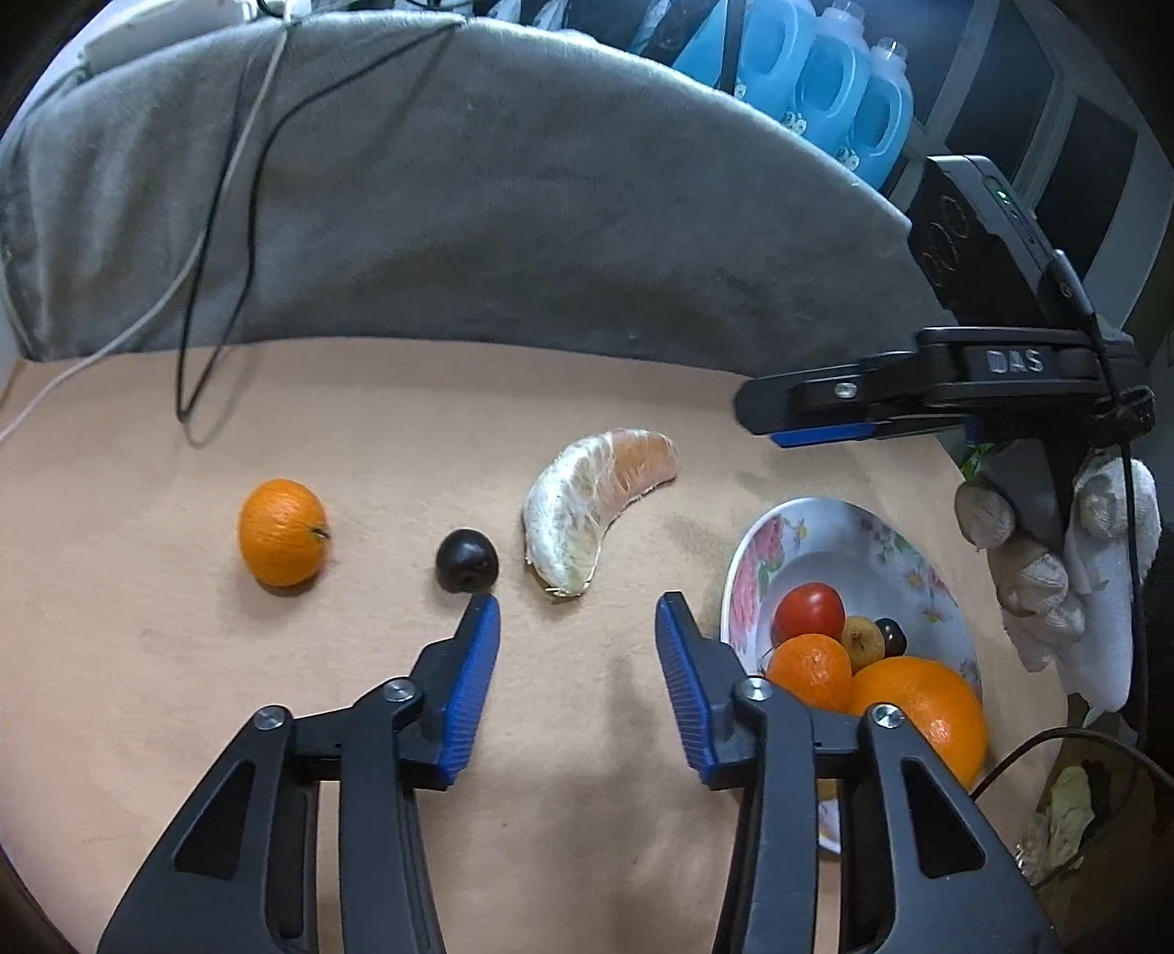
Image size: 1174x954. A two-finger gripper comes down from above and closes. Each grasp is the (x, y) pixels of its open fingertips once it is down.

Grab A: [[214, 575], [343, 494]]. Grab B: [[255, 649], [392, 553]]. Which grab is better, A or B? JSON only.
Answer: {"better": "A", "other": "misses"}

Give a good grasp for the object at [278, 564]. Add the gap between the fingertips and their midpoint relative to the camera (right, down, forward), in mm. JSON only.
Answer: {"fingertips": [[224, 578], [354, 518]], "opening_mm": 57, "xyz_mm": [-105, 22, 138]}

